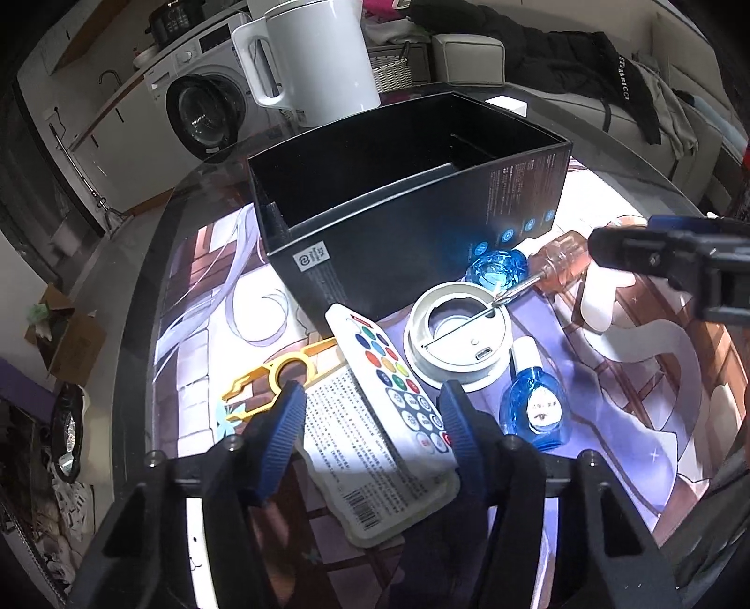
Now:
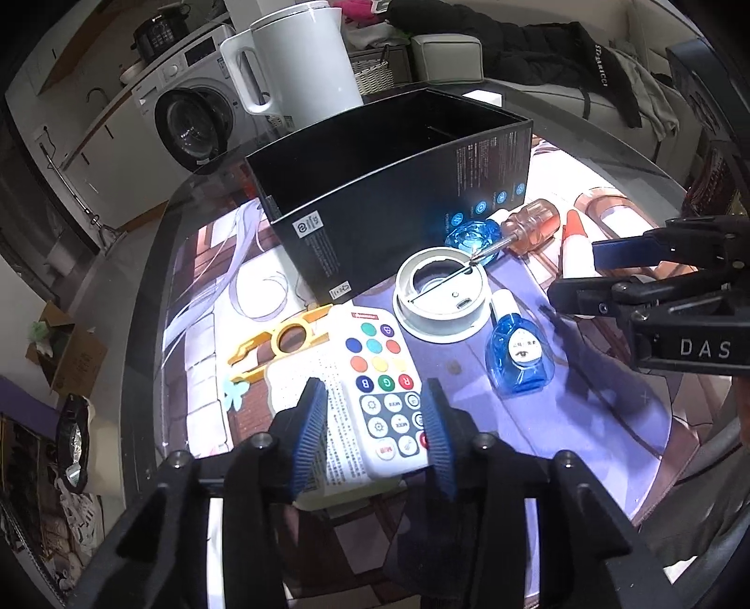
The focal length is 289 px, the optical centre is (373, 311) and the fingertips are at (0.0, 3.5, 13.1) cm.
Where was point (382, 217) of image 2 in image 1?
[400, 247]
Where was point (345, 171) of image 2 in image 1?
[357, 178]
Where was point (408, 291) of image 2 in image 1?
[421, 332]
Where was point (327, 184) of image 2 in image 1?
[336, 191]
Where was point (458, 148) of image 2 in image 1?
[493, 171]
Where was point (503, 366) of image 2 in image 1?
[518, 423]
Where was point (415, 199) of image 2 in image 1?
[439, 227]
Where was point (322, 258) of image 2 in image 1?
[326, 292]
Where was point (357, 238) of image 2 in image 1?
[368, 266]
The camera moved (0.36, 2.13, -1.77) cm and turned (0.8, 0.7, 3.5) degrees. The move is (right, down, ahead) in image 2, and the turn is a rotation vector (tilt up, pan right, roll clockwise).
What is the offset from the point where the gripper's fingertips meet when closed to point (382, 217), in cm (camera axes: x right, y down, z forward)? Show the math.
In image 1: (400, 247)
Lens distortion: too large to triangulate
Depth ≈ 13.9 cm
Right of the camera ≈ 0.5 cm
Down from the camera ≈ -4.7 cm
Offset = (right, down, depth) - fingertips = (0.5, -4.7, 13.9) - (0.0, 3.5, 13.1) = (0.5, -8.2, 0.8) cm
Between the fingers? no
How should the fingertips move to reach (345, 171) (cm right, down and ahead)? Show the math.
In image 1: (357, 178)
Lens distortion: too large to triangulate
Depth ≈ 22.5 cm
Right of the camera ≈ -2.4 cm
Down from the camera ≈ -11.9 cm
Offset = (right, down, depth) - fingertips = (-2.4, -11.9, 22.5) - (0.0, 3.5, 13.1) = (-2.4, -15.4, 9.4) cm
Between the fingers? no
